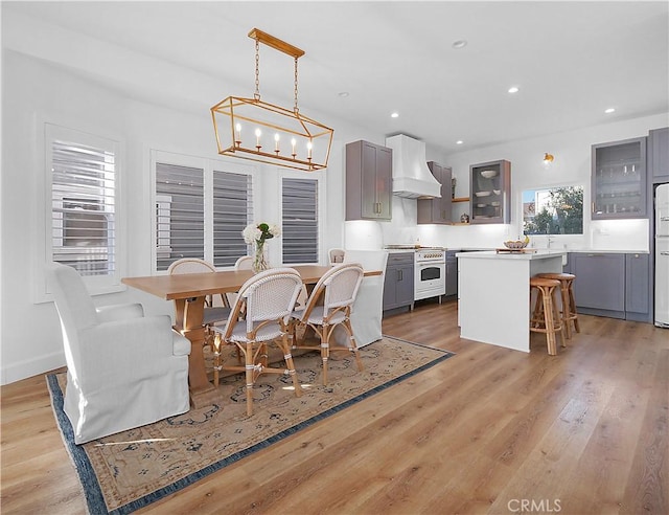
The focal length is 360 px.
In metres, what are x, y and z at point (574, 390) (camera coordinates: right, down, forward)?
(1.69, 0.94, 2.50)

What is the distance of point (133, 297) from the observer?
361 cm

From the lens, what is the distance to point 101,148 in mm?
3295

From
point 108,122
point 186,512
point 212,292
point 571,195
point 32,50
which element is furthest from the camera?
point 571,195

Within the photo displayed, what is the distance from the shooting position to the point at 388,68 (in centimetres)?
364

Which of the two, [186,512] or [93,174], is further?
[93,174]

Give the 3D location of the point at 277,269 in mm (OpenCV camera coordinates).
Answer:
(-354, 75, 2209)

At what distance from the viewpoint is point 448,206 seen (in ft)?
22.2

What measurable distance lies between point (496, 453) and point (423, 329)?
251cm

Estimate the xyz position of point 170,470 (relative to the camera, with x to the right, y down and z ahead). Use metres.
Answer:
(-0.76, 0.99, 1.66)

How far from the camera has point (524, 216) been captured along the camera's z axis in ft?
20.4

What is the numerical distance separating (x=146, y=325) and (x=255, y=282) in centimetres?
67

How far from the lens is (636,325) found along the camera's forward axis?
4422 mm

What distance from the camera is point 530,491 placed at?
4.98 ft

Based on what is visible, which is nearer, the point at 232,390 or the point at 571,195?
the point at 232,390

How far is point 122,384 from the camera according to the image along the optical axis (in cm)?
200

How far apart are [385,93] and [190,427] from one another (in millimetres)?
3949

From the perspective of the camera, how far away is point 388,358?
10.5 feet

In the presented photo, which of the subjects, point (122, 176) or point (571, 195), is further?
point (571, 195)

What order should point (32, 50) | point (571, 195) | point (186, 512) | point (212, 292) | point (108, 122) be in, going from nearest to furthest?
point (186, 512) → point (212, 292) → point (32, 50) → point (108, 122) → point (571, 195)

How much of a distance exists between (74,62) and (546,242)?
21.5 ft

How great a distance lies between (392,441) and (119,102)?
3818 mm

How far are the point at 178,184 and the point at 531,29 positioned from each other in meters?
3.69
